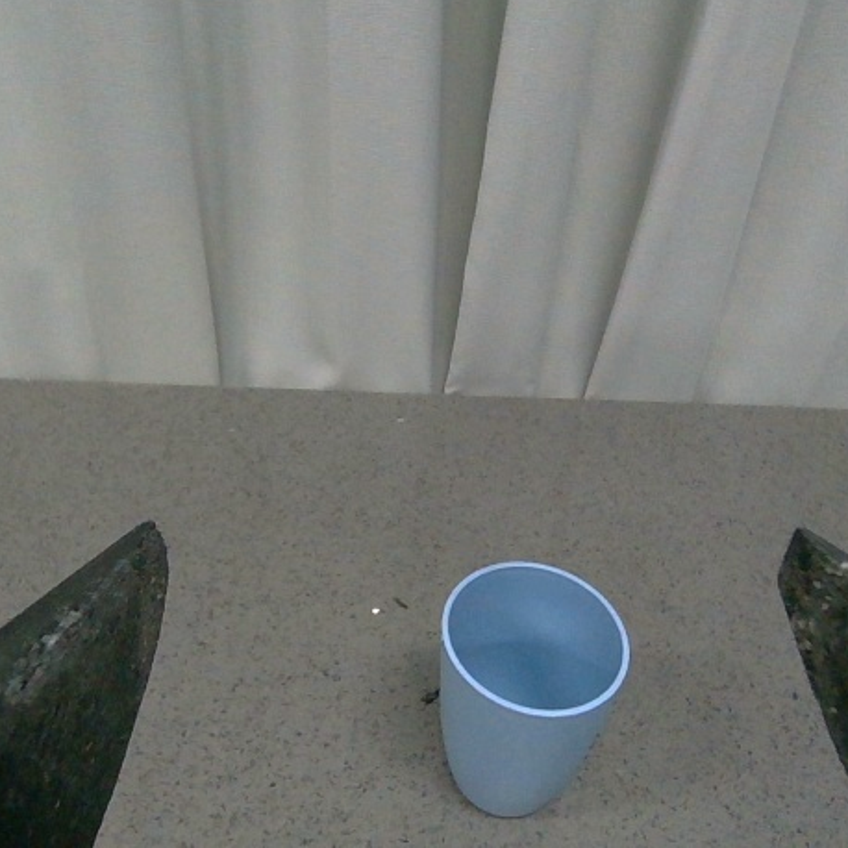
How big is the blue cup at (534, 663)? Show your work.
Real size ≈ 11.5 cm
Edges: (527, 814), (539, 563)
Size in the image = sqrt((539 - 527)^2 + (814 - 563)^2) = 251 px
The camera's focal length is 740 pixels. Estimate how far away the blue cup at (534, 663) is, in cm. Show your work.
Depth = focal length * real size / size in the image = 740 * 11.5 / 251 = 33.9 cm
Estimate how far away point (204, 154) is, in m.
0.562
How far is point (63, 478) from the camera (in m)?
0.541
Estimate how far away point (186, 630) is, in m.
0.429
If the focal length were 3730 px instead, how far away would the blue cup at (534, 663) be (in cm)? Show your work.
Depth = focal length * real size / size in the image = 3730 * 11.5 / 251 = 170.9 cm
